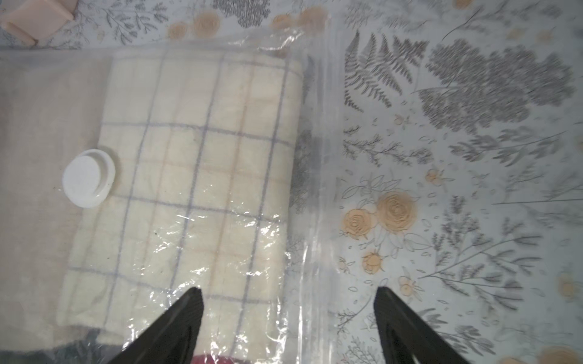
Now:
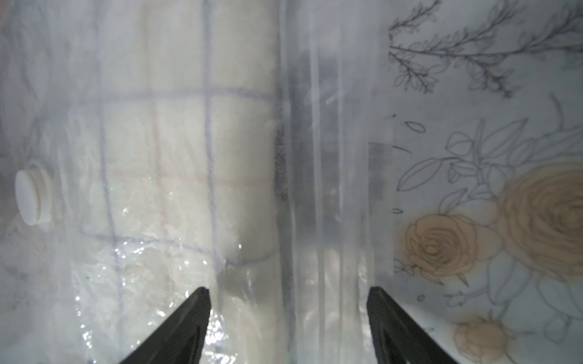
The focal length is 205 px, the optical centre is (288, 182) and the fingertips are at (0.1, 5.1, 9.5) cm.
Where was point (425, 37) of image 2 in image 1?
[353, 139]
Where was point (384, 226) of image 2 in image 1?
[336, 214]
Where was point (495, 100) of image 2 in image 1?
[375, 167]
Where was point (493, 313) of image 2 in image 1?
[375, 250]
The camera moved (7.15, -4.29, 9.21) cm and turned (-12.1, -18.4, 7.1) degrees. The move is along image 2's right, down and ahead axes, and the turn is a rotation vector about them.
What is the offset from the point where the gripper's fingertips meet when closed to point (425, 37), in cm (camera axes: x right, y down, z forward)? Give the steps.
In image 1: (353, 139)
Lens distortion: small
With the camera's turn undone = (353, 139) rotated by (12.1, 18.4, -7.1) degrees = (436, 63)
Shift in y = 63 - 37 = 26 px
Pixels from centre = 63 - 182 = -119 px
Depth = (focal length × move down - pixels from centre × move ahead) / shift = (205 × (-4.29) - (-119) × 9.21) / 26 = (-879.45 - (-1095.99)) / 26 = 216.54 / 26 = 8.3 cm
Right of the camera ≈ 5.6 cm
Down from the camera ≈ -5.5 cm
From the fingertips = (right, down, depth) - fingertips = (5.6, -5.5, 8.3) - (0.1, 5.1, 9.5) = (5.5, -10.6, -1.2) cm
Would the fingertips close on that exact spot? no
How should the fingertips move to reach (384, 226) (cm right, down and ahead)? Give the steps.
In image 1: (336, 214)
Lens distortion: small
With the camera's turn undone = (336, 214) rotated by (12.1, 18.4, -7.1) degrees = (415, 160)
Shift in y = 160 - 226 = -66 px
Pixels from centre = 160 - 182 = -22 px
Depth = (focal length × move down - pixels from centre × move ahead) / shift = (205 × (-4.29) - (-22) × 9.21) / (-66) = (-879.45 - (-202.62)) / (-66) = -676.83 / (-66) = 10.3 cm
Right of the camera = (x - centre x) × depth / focal length = (384 - 288) × 10.3 / 205 = 4.8 cm
Down from the camera = (y - centre y) × depth / focal length = (226 - 182) × 10.3 / 205 = 2.2 cm
From the fingertips = (right, down, depth) - fingertips = (4.8, 2.2, 10.3) - (0.1, 5.1, 9.5) = (4.7, -2.9, 0.8) cm
Would the fingertips close on that exact spot? no
